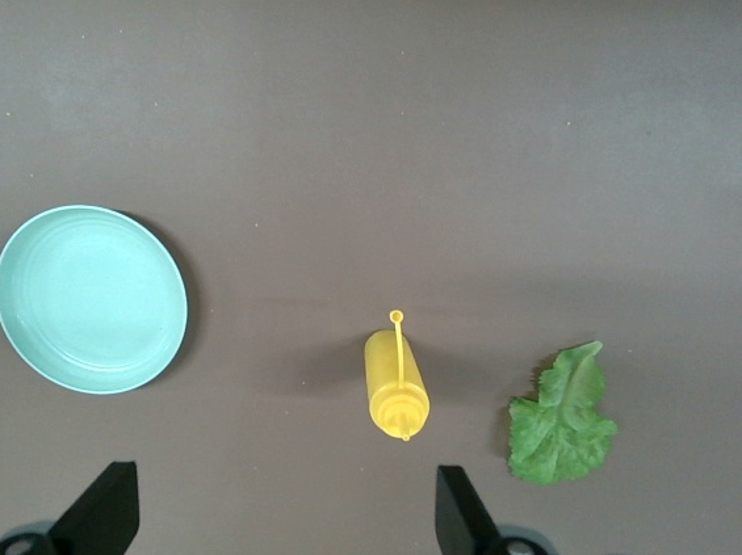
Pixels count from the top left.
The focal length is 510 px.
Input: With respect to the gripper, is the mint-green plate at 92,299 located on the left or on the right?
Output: left
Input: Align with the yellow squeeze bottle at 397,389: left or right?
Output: right
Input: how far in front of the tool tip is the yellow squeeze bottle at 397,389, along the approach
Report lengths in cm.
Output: 22.7 centimeters
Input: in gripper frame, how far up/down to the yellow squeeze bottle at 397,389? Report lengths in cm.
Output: down 4.2 centimeters
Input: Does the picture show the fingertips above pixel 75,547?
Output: yes
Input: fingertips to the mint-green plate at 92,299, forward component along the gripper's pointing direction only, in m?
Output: 0.375 meters
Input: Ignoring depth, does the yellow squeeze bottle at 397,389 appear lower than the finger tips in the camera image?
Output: no
